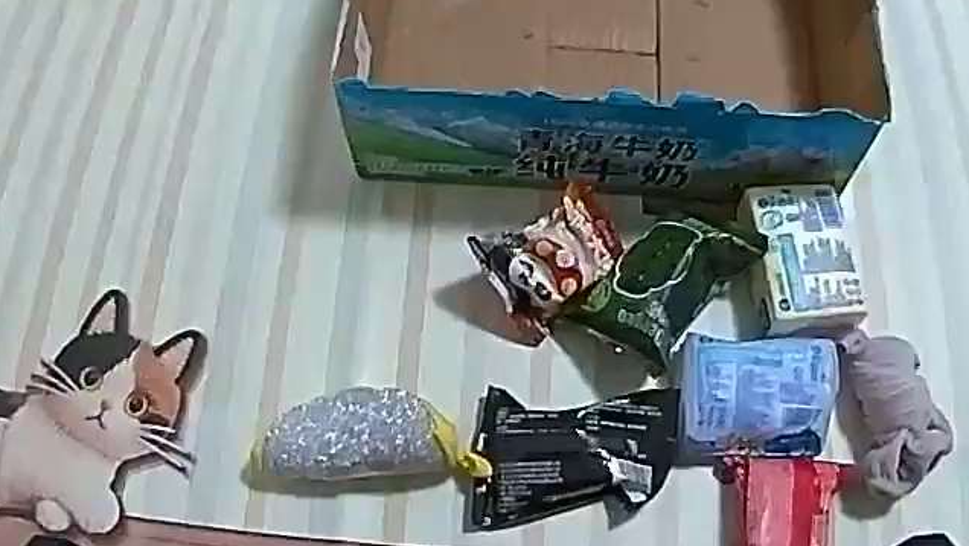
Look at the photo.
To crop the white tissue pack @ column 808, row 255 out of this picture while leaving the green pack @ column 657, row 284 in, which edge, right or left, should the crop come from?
right
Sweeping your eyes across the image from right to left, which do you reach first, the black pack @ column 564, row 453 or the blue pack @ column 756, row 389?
the blue pack
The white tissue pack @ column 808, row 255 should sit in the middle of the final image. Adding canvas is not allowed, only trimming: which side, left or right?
left
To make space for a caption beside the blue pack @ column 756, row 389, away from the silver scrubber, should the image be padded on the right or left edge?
right
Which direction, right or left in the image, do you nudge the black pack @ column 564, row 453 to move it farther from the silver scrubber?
right
